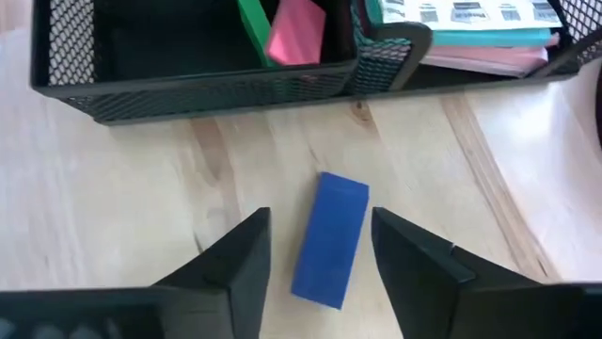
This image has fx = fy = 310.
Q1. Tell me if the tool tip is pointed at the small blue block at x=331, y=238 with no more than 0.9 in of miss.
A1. Yes.

